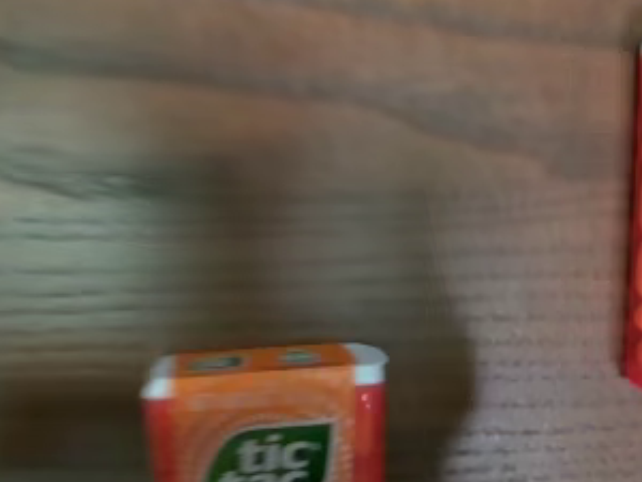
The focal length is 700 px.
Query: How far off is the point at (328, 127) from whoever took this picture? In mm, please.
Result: 123 mm from the camera.
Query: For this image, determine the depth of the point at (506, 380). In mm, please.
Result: The point at (506, 380) sits about 132 mm away.
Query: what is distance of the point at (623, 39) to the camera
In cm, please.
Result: It's about 13.1 cm away.
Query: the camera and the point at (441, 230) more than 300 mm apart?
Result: No.
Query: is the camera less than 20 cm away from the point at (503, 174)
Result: Yes.
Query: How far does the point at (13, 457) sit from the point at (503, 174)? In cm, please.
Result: Straight line: 10.2 cm.
